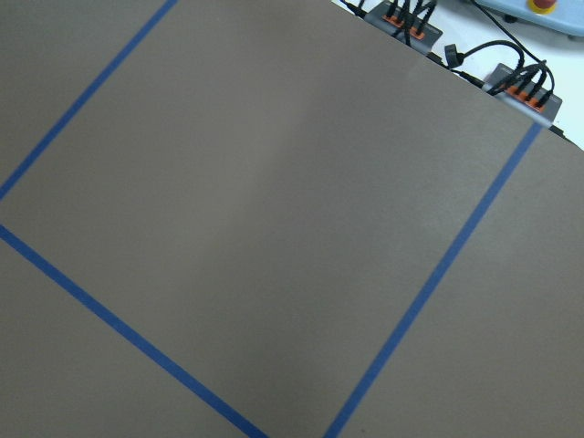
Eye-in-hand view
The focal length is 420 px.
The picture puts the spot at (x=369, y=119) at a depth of 43.0 cm.
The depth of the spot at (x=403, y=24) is 51.3 cm.
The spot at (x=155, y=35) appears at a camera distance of 45.4 cm.
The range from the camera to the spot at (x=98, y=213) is 41.3 cm.
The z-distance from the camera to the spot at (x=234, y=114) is 43.3 cm.
